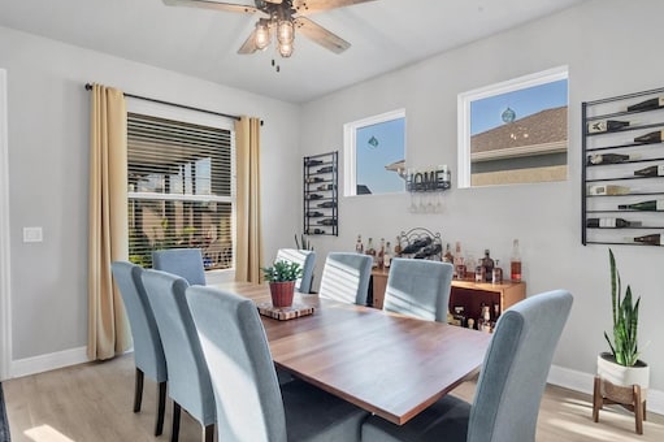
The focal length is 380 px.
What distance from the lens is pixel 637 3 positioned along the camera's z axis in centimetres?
240

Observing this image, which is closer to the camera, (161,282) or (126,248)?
(161,282)

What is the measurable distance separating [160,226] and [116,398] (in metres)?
1.73

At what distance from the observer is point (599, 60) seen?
101 inches

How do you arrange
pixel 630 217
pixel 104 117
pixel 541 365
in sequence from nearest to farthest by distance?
pixel 541 365 → pixel 630 217 → pixel 104 117

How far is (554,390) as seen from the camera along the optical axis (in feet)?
8.75

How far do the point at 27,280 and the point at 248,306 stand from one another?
2.99m

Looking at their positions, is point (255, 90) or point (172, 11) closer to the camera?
point (172, 11)

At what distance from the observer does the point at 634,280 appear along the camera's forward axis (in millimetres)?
2415

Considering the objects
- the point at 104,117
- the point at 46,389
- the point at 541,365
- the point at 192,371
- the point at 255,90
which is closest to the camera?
the point at 541,365

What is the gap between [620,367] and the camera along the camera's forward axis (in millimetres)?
2174

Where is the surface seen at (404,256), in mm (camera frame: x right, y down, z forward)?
(698, 341, 3561)

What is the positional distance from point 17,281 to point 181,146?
1.85m

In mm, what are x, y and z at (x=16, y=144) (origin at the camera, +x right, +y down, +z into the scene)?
(-2538, -612, 3109)

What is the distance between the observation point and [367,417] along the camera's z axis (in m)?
1.49

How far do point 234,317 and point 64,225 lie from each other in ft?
9.71

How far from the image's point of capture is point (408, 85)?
12.2ft

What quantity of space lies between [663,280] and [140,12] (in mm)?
3996

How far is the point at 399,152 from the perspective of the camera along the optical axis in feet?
13.0

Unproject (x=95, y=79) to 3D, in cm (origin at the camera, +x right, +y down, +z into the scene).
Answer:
(-213, -127, 347)

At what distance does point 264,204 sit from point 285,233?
0.47 meters

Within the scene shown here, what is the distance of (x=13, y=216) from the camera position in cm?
310

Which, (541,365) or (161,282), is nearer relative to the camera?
(541,365)
